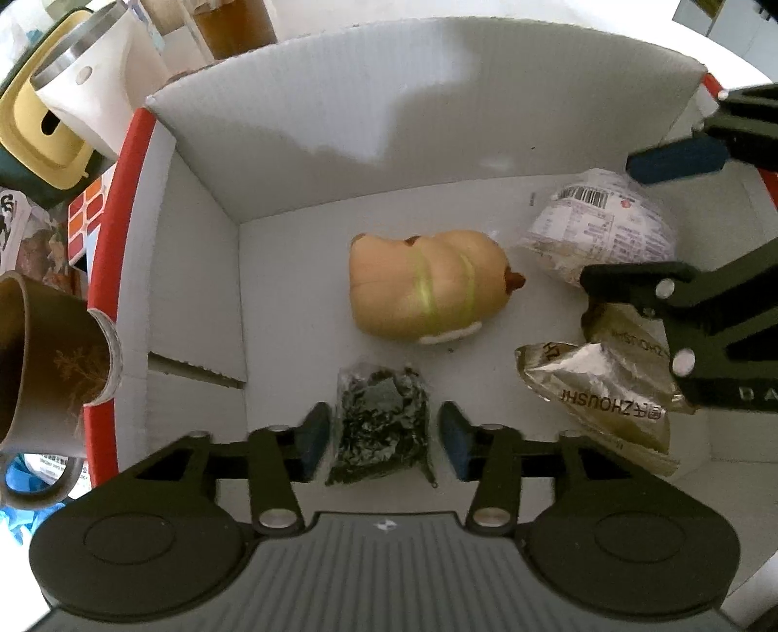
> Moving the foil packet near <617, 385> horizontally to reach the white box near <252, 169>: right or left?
left
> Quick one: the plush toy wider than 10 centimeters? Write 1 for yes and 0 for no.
0
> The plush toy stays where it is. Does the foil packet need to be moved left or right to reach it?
left
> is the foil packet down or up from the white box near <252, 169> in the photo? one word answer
down
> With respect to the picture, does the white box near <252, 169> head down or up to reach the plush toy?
down
